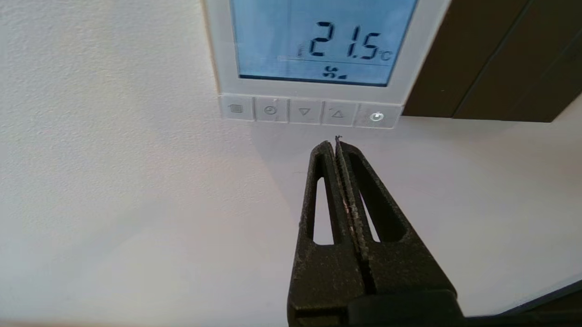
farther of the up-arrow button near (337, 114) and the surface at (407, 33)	The up-arrow button near (337, 114).
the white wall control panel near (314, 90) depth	133 millimeters.
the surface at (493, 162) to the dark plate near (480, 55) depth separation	72 millimeters.
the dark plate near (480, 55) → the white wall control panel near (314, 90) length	70 millimeters.
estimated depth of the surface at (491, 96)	141 millimeters.
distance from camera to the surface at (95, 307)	481 millimeters.
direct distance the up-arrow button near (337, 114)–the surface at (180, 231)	209 millimeters.
